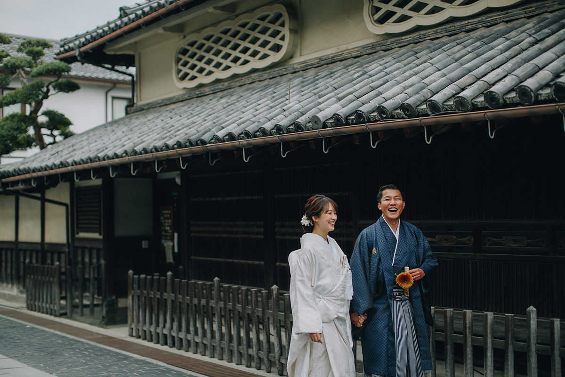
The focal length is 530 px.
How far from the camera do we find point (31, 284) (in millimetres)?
12664

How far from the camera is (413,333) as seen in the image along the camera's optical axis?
4793 millimetres

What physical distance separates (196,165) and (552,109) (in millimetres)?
6560

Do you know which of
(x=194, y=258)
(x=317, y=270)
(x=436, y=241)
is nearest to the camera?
(x=317, y=270)

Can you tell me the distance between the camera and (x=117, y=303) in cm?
1090

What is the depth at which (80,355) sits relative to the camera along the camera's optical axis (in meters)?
7.99

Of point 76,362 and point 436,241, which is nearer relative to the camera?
point 436,241

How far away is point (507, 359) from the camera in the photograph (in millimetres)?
4727

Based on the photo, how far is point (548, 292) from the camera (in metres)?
5.51

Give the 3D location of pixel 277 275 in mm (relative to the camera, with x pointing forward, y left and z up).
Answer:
(8359, 78, -1380)

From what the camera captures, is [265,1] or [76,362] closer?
[76,362]

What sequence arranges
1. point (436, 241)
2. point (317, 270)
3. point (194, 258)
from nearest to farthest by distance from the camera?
point (317, 270) → point (436, 241) → point (194, 258)

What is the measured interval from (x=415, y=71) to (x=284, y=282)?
148 inches

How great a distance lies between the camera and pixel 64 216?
14.2m

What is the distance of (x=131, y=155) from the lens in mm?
8898

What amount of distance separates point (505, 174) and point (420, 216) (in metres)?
1.14

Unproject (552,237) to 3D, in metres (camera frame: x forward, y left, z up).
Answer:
(5.50, -2.81, -0.51)

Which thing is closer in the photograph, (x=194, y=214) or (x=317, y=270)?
(x=317, y=270)

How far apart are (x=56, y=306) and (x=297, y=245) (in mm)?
6519

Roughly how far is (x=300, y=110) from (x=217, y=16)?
17.3 feet

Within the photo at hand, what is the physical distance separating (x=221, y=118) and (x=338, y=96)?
2.37m

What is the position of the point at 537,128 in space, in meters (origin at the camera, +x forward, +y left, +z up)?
(5.48, -2.64, 0.62)

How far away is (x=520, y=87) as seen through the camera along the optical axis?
175 inches
